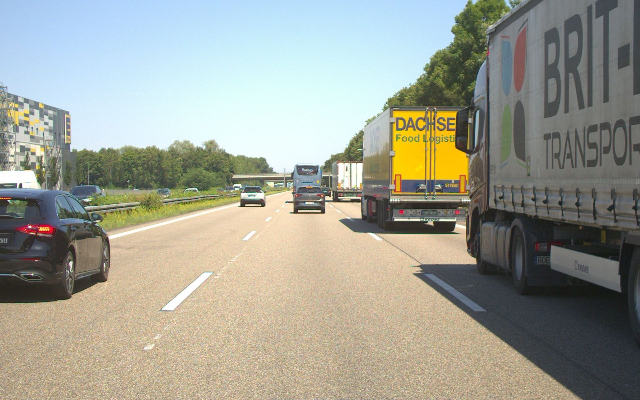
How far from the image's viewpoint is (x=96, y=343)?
1093cm

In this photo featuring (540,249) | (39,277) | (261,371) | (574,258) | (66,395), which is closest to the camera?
(66,395)

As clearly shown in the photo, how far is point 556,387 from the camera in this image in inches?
345

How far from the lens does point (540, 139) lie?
14.7 meters

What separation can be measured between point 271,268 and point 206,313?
7.13 metres

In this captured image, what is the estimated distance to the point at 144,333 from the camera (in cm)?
1166

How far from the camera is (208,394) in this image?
8340 mm

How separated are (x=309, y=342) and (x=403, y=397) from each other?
2.93 metres

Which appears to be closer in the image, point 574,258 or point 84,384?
point 84,384

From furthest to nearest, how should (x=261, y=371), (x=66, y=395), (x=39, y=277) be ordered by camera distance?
(x=39, y=277)
(x=261, y=371)
(x=66, y=395)

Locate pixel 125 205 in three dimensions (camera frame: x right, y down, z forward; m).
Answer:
(-8.23, 0.39, 48.85)

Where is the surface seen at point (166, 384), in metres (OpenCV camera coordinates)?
(-1.15, 1.42, 8.68)

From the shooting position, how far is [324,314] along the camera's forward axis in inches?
528

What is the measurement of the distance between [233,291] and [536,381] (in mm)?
7927

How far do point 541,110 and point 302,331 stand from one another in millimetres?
4855

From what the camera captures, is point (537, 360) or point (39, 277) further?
point (39, 277)

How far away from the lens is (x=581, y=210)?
12543mm

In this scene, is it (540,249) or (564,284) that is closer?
(564,284)

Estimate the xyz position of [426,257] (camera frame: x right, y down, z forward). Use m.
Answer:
(2.30, 1.29, 24.13)

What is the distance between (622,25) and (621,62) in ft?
1.19

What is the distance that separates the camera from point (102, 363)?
9.69 m

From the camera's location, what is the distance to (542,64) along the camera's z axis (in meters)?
14.7

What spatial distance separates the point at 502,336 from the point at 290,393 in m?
3.84
